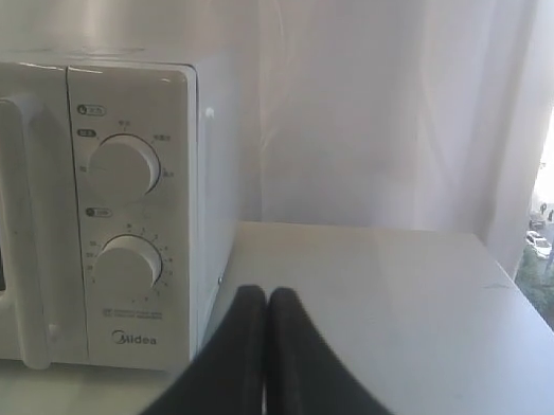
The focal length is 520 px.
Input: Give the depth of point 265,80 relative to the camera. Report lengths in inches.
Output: Approximately 28.5 in
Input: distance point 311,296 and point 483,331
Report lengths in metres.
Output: Approximately 0.168 m
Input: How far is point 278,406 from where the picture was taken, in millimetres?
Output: Approximately 83 mm
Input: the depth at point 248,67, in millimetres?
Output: Approximately 717 mm
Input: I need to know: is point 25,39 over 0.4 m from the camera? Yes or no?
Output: Yes
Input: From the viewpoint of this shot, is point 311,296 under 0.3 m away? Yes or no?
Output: No
